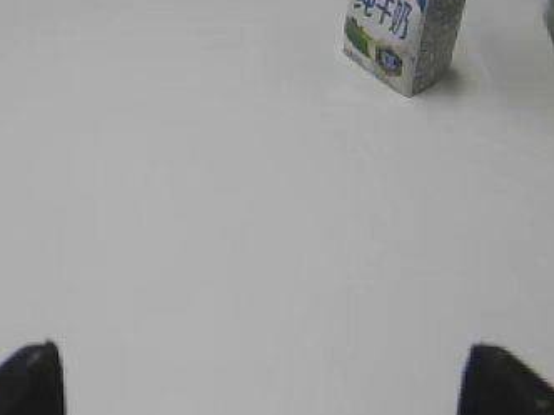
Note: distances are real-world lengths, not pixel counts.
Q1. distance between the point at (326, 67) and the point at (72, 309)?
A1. 0.242m

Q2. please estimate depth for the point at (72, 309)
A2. 0.418m

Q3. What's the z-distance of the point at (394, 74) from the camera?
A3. 0.528m

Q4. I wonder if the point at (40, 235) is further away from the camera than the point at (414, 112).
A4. no

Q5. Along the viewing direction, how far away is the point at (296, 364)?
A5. 0.399m

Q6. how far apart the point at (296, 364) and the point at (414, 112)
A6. 0.200m

